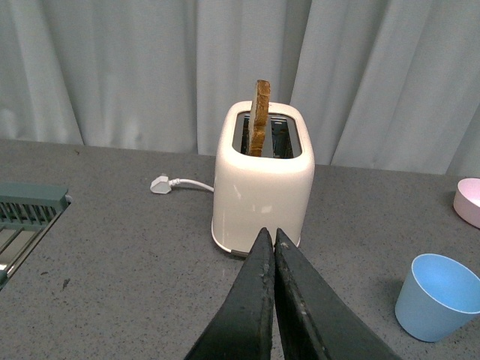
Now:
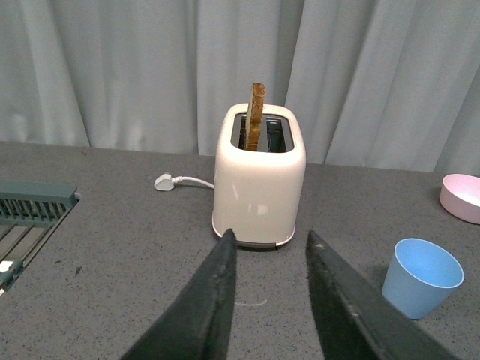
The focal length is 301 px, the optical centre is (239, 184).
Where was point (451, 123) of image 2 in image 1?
[467, 123]
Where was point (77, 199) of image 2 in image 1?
[68, 202]
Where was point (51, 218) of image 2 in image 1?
[41, 221]
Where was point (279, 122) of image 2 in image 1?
[284, 122]
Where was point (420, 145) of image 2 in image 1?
[432, 147]
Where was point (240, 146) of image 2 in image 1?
[242, 149]
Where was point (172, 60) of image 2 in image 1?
[170, 53]
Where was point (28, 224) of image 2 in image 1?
[16, 227]
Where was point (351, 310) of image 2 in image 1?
on the gripper
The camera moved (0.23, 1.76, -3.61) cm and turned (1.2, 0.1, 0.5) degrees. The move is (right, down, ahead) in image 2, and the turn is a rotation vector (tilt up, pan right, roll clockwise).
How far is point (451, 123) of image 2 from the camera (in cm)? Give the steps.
In image 1: (467, 123)
Lens distortion: small
With the camera's turn undone = (467, 123) rotated by (-1.2, -0.1, -0.5) degrees = (465, 128)
Disparity in x = 465 - 451 = 14 px
Pixels from centre = 465 - 239 = 226 px
Depth = (focal length × move right - pixels from centre × move ahead) / disparity = (301 × 0.23 - 226 × (-3.61)) / 14 = (69.23 - (-815.86)) / 14 = 885.09 / 14 = 63.2 cm
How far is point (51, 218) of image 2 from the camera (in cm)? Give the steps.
In image 1: (41, 221)
Lens distortion: small
With the camera's turn undone = (41, 221) rotated by (-1.2, -0.1, -0.5) degrees = (40, 229)
Disparity in x = 40 - 51 = -11 px
Pixels from centre = 40 - 239 = -199 px
Depth = (focal length × move right - pixels from centre × move ahead) / disparity = (301 × 0.23 - (-199) × (-3.61)) / (-11) = (69.23 - 718.39) / (-11) = -649.16 / (-11) = 59.0 cm
